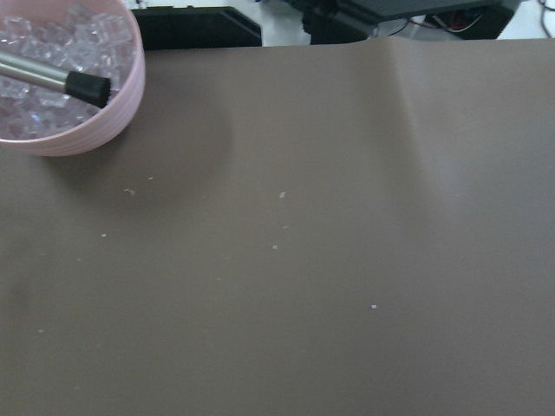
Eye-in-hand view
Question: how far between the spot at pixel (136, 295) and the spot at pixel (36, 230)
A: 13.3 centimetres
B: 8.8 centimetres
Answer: A: 13.3 centimetres

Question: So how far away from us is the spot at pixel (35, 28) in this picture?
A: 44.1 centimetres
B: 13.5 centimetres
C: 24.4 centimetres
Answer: A: 44.1 centimetres

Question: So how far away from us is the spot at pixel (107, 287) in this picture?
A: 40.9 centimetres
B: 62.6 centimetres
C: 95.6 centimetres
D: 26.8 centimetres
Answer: A: 40.9 centimetres

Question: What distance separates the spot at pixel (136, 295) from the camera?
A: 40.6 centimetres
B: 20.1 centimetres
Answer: A: 40.6 centimetres

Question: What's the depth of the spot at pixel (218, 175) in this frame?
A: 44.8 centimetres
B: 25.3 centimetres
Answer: A: 44.8 centimetres

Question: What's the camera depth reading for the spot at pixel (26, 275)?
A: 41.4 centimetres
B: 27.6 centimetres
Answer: A: 41.4 centimetres

